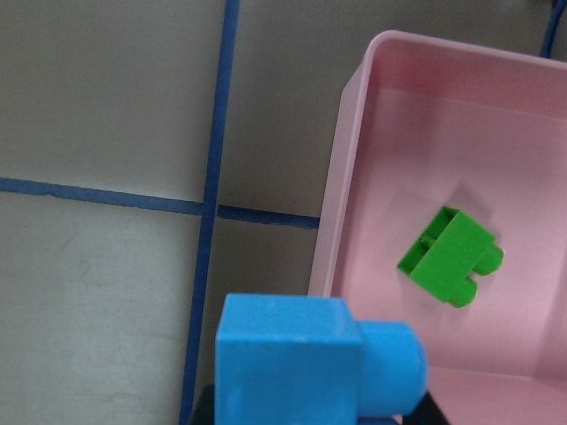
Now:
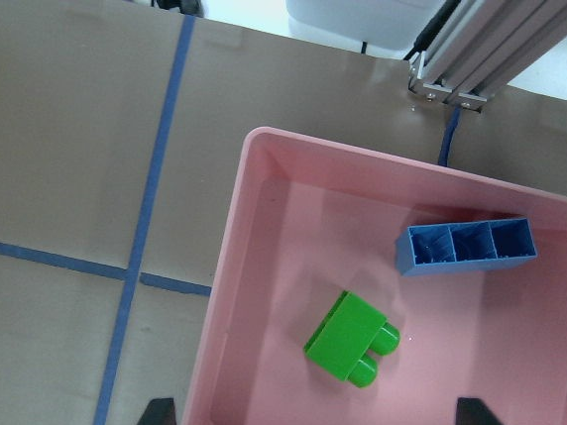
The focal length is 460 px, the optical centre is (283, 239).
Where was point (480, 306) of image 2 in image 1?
out of view
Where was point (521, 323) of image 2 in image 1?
out of view
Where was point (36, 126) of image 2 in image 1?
[72, 40]
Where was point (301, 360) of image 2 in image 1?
[394, 282]
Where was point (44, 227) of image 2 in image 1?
[102, 162]
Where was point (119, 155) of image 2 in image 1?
[177, 69]
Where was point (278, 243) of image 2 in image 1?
[366, 161]
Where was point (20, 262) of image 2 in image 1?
[81, 204]
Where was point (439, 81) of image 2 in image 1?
out of view
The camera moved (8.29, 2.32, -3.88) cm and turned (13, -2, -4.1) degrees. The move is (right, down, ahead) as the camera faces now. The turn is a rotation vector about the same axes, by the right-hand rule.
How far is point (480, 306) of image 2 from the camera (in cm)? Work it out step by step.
In image 1: out of view, so can't triangulate
Estimated depth ≈ 39.9 cm
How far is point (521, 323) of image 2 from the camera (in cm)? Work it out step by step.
In image 1: out of view, so can't triangulate
Estimated depth ≈ 39.9 cm
